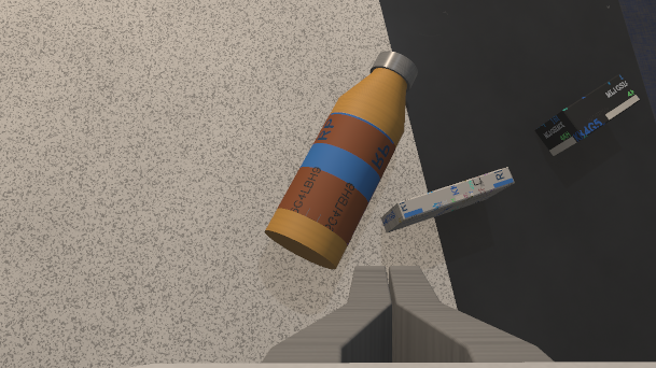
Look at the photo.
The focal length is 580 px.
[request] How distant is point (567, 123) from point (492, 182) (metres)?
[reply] 0.079
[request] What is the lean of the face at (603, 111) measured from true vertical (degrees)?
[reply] 90
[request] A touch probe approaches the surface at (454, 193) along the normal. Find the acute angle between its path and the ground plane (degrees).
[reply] 90
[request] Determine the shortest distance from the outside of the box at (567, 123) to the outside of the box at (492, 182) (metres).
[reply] 0.063
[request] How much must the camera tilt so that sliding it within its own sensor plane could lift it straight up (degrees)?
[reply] 74
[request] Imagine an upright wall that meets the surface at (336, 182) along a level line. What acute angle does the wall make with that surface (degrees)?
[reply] 89
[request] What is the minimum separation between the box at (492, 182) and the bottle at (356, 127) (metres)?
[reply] 0.013
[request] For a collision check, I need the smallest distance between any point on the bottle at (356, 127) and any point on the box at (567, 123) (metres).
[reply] 0.099
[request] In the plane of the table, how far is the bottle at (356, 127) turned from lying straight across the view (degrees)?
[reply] 63
